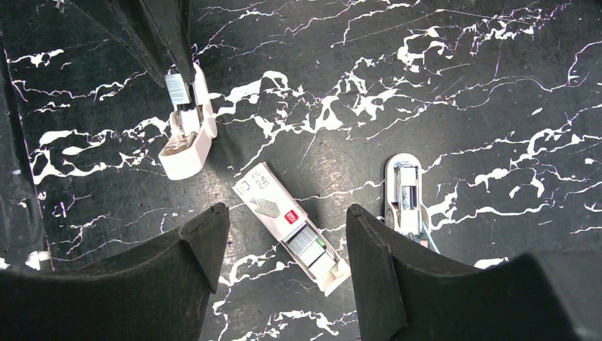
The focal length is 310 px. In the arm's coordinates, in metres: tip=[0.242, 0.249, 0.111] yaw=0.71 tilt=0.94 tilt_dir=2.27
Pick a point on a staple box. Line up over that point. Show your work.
Staple box: at (268, 203)
Going straight down, the gripper lands at: (288, 204)
Offset right in the picture: about -0.014 m
Offset up in the picture: about 0.000 m
Picture right, in the arm's axes = (cos(yaw), sin(yaw)) = (cos(0.71), sin(0.71)) = (0.758, 0.652)
Picture up, in the arm's axes = (-sin(yaw), cos(yaw)) = (-0.652, 0.758)
Move = offset right * picture right + offset up * picture up = -0.014 * (0.758, 0.652) + 0.000 * (-0.652, 0.758) = (-0.011, -0.009) m
Target = tip + move = (0.242, 0.249) + (-0.011, -0.009) = (0.231, 0.240) m
Length of the move = sqrt((-0.011)^2 + (-0.009)^2) = 0.014 m
Lined up before the move (within 0.02 m)? 0.014 < 0.02, so yes
